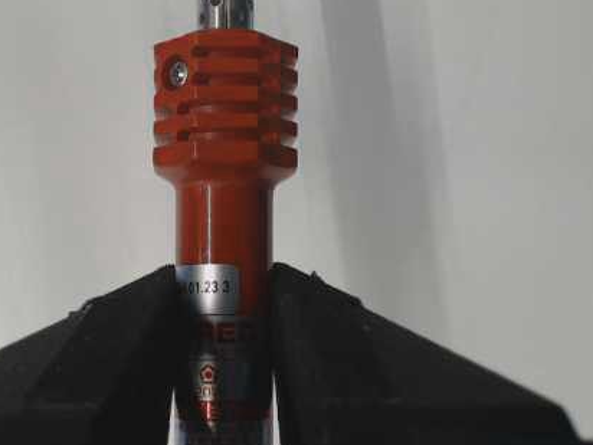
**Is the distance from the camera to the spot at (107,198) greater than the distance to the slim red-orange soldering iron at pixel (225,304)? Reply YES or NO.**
YES

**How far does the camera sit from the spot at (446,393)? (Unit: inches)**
About 3.5 inches from the camera.

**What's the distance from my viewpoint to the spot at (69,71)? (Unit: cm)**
20.7 centimetres or so.

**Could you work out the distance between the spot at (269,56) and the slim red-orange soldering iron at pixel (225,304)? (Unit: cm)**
Roughly 4.2 centimetres in a straight line.

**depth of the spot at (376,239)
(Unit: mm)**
Its depth is about 221 millimetres.

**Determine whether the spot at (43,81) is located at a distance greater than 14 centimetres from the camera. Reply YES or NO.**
YES

